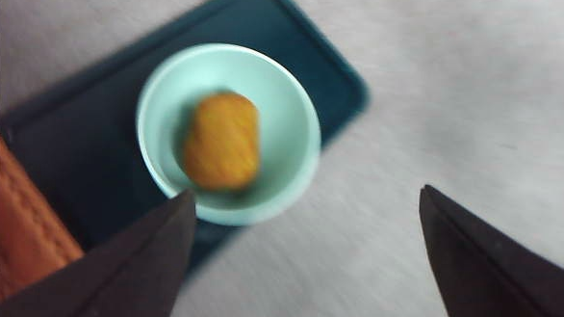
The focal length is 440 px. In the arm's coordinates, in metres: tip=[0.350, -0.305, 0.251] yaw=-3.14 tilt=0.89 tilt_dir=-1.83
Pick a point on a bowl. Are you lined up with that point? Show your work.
Bowl: pixel (202, 70)
Going straight down, the gripper lands at: (216, 278)
Offset right in the image ≈ -0.030 m
Offset up in the image ≈ 0.140 m
Image right, in the arm's axes = (cos(yaw), sin(yaw)) = (cos(-3.14), sin(-3.14)) = (-1.000, -0.002)
Image up, in the arm's axes = (-sin(yaw), cos(yaw)) = (0.002, -1.000)
Move = offset right × image right + offset up × image up = -0.030 × (-1.000, -0.002) + 0.140 × (0.002, -1.000) = (0.030, -0.140) m
Goal = tip + move = (0.350, -0.305) + (0.030, -0.140) = (0.380, -0.445) m
Length of the move = √(0.030² + (-0.140)²) = 0.143 m
Lined up (within 0.02 m)? 0.143 ≥ 0.02, so no
